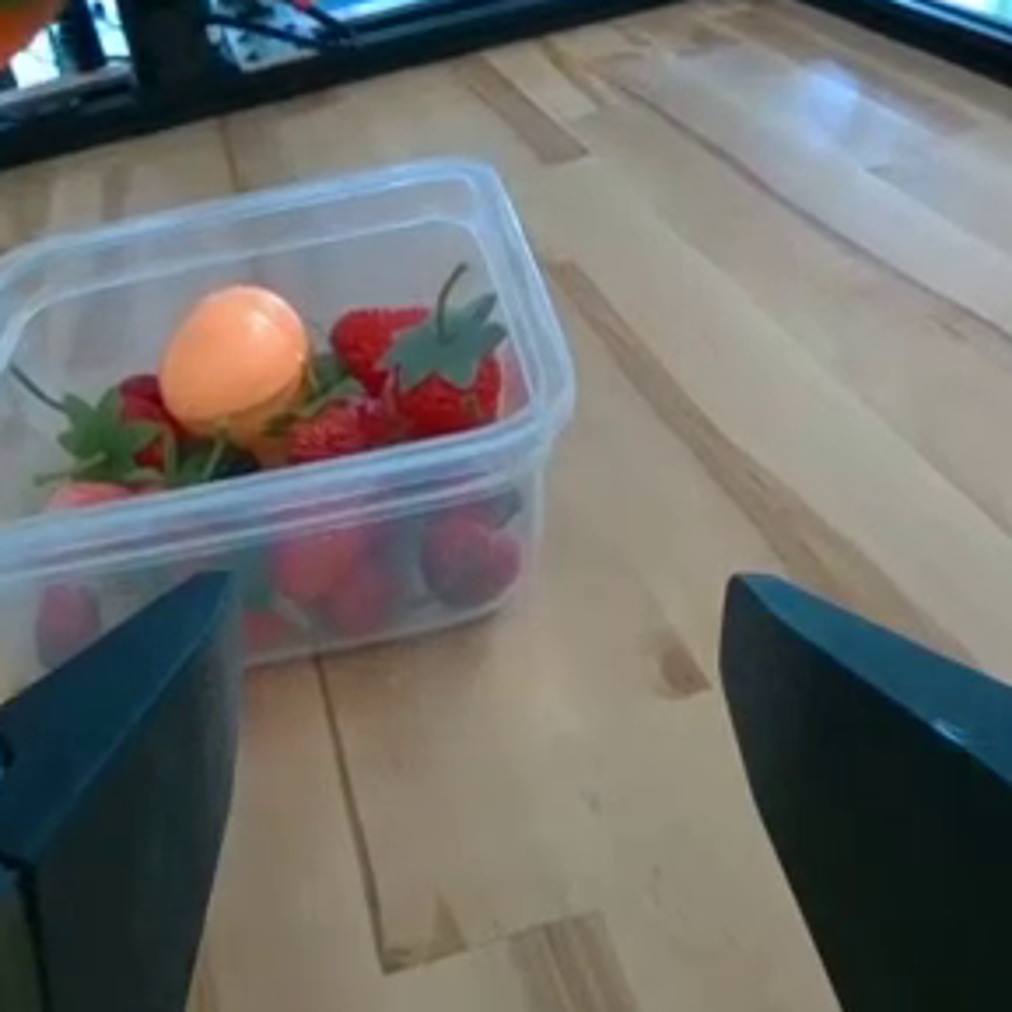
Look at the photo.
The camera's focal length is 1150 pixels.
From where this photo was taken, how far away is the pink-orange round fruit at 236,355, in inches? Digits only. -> 11.8
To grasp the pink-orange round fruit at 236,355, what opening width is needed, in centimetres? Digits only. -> 4.1
